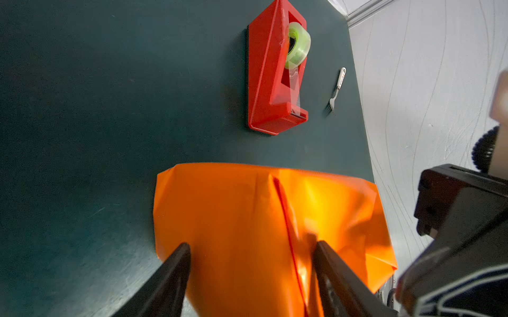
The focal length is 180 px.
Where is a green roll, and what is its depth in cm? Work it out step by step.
Pixel: (299, 34)
Edges: (289, 45), (309, 47)
Span in pixels = √((309 - 289)² + (47 - 45)²) = 20 px
Real span ≈ 2.5 cm
Distance from the camera = focal length · real span / span in pixels = 180 · 2.5 / 20 = 22.5 cm
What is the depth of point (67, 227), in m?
0.126
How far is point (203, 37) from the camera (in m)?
0.218
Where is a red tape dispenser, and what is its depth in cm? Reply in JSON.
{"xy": [279, 37], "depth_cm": 21.9}
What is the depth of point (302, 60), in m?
0.227
